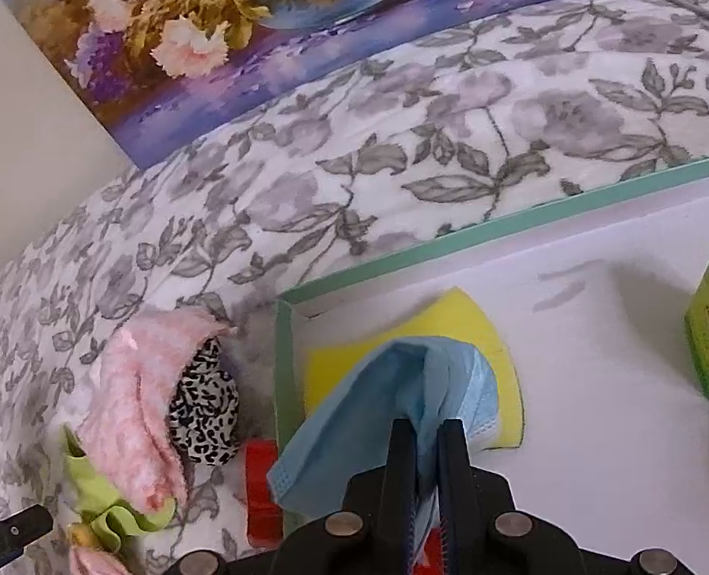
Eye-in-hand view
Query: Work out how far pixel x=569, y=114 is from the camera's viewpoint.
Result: The camera is 0.273 m from pixel x=569, y=114.
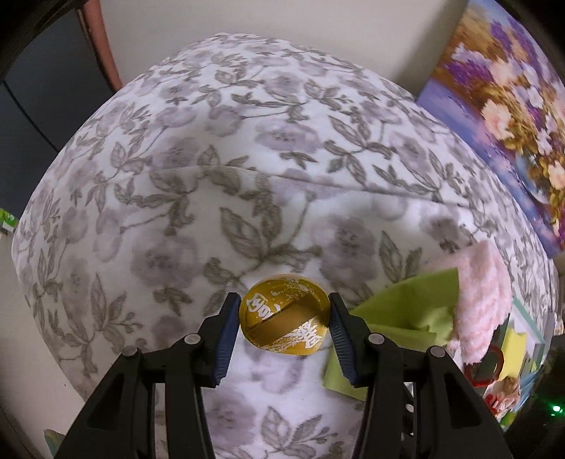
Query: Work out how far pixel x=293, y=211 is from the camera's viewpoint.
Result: The camera is 0.198 m from pixel x=293, y=211.
